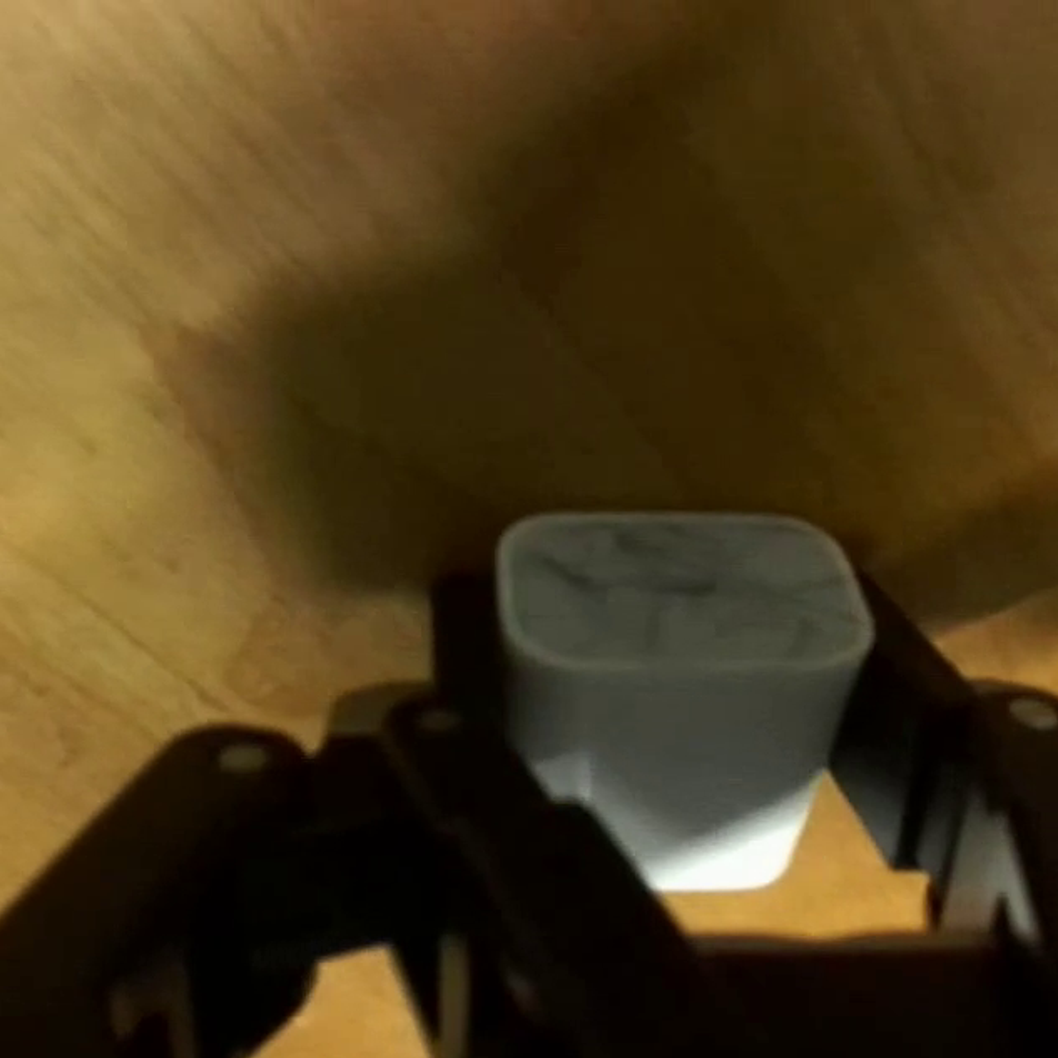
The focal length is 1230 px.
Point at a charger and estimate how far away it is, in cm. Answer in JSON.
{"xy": [687, 754], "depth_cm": 14.1}
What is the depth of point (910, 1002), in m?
0.089
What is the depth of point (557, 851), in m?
0.095
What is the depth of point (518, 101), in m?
0.121
